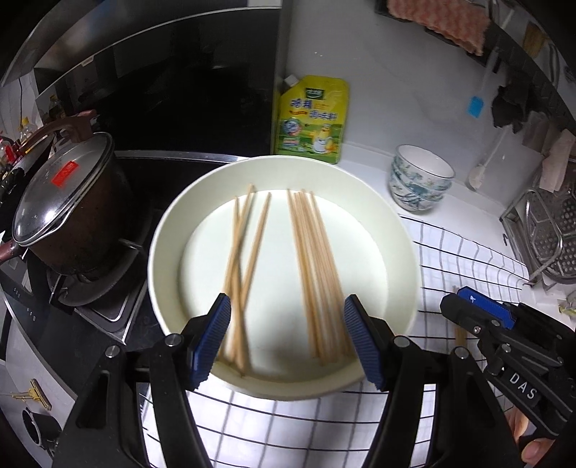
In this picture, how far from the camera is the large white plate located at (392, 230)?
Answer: 260 mm
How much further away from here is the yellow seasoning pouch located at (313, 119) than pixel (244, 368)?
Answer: 182 mm
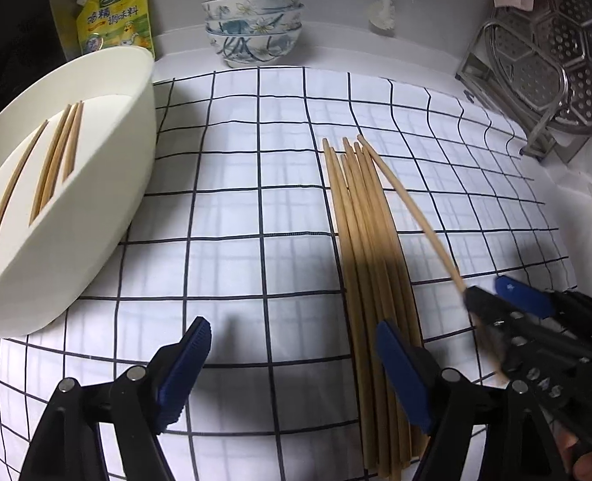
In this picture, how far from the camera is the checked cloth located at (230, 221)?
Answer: 171 mm
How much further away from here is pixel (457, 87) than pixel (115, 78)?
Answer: 167 mm
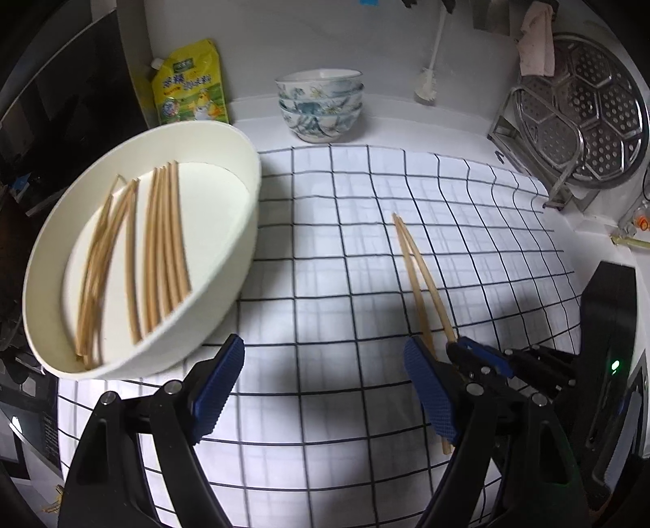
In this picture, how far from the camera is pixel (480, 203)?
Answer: 286 mm
